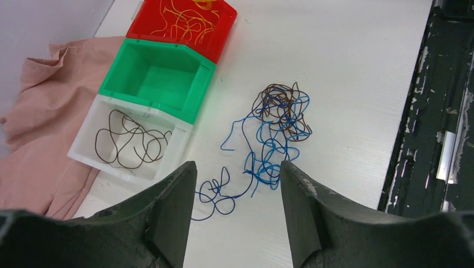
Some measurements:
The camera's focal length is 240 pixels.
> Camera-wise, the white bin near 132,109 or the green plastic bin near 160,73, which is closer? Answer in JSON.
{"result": "white bin"}
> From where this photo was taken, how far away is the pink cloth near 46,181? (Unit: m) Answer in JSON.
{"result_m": 0.465}
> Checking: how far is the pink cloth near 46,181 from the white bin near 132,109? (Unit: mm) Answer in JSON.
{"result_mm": 246}
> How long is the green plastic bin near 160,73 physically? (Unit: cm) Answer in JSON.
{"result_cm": 18.3}
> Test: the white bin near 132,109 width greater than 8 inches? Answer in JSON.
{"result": false}
